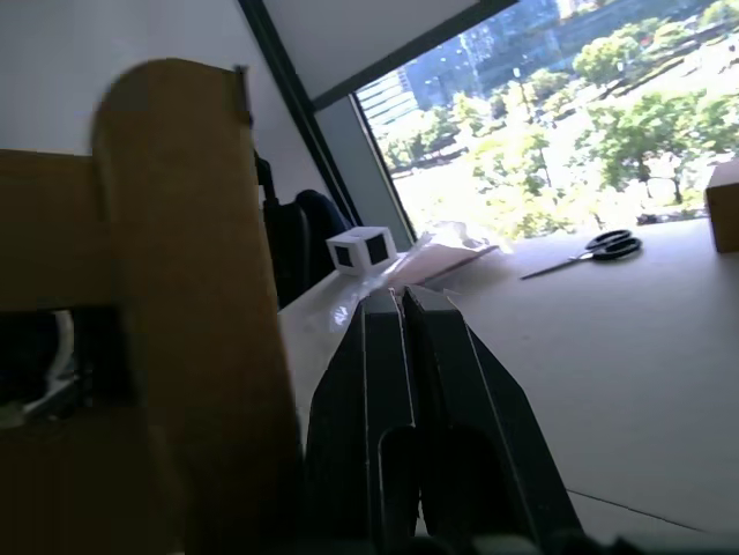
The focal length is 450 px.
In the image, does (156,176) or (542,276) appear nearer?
(156,176)

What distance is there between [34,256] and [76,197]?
0.011m

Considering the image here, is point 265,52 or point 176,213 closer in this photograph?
point 176,213

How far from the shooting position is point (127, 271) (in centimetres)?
6.8

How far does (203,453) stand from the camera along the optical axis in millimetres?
67

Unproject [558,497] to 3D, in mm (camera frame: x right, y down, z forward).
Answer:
(24, 28, 58)

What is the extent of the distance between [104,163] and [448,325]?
0.194 ft

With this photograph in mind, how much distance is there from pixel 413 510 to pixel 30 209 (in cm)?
7.3

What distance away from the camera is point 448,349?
0.071m

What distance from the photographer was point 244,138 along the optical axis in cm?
7.5

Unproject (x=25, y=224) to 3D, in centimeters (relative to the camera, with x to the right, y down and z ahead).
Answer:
(-5.3, -0.8, 6.9)

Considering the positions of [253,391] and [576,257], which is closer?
[253,391]

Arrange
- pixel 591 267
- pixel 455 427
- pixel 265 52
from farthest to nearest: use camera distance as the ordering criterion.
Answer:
pixel 265 52
pixel 591 267
pixel 455 427

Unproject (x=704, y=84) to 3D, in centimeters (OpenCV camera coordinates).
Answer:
(69.3, -39.7, 93.7)

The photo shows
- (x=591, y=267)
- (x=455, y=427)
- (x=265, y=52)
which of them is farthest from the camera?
(x=265, y=52)

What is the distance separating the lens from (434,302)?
0.275 feet

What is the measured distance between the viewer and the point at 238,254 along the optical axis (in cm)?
7.2

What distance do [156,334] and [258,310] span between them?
1.5cm

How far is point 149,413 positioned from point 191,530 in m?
0.018

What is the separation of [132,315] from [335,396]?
0.033m

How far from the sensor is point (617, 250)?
47.3 cm

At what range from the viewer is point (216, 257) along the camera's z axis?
0.230 ft

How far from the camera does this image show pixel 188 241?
0.069m
